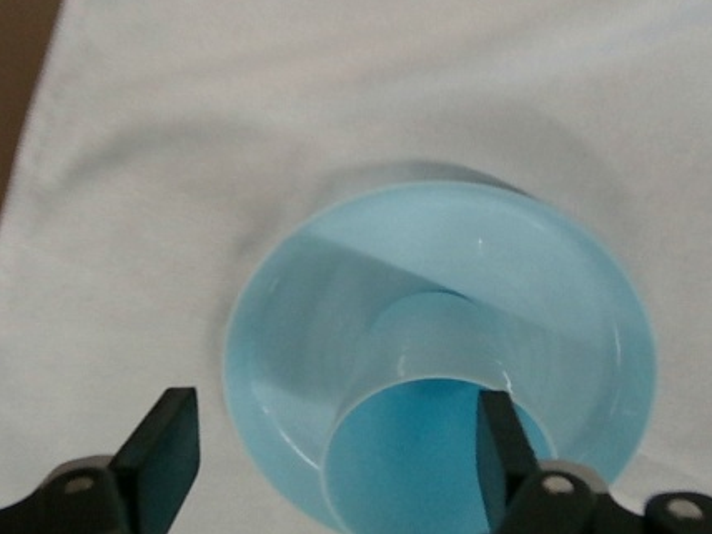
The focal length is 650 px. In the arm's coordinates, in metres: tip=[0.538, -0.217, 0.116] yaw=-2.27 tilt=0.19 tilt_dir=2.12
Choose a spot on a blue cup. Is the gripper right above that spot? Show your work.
Blue cup: at (416, 296)
Spot straight below the gripper: (367, 273)
Gap right in the image ≈ 0.021 m
Gap up in the image ≈ -0.011 m
Image right, in the arm's axes = (cos(yaw), sin(yaw)) = (cos(-2.27), sin(-2.27)) = (-0.644, -0.765)
Image up, in the arm's axes = (-sin(yaw), cos(yaw)) = (0.765, -0.644)
Move = gap right · image right + gap up · image up = 0.021 · (-0.644, -0.765) + (-0.011) · (0.765, -0.644) = (-0.022, -0.009) m
Target = tip + move = (0.538, -0.217) + (-0.022, -0.009) = (0.516, -0.226) m
Distance to move = √((-0.022)² + (-0.009)²) = 0.024 m
Lined up (within 0.02 m)? 0.024 ≥ 0.02, so no
